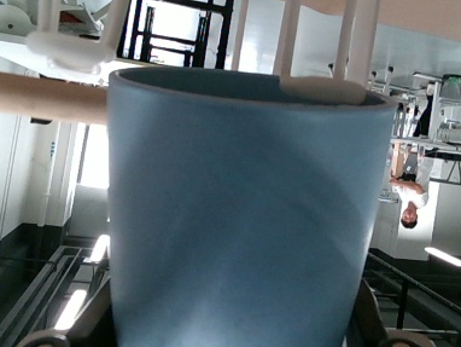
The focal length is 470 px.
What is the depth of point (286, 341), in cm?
10.3
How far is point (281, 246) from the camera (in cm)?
9.5
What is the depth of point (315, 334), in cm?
10.7
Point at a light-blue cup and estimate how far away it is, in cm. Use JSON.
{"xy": [245, 184], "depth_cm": 9.0}
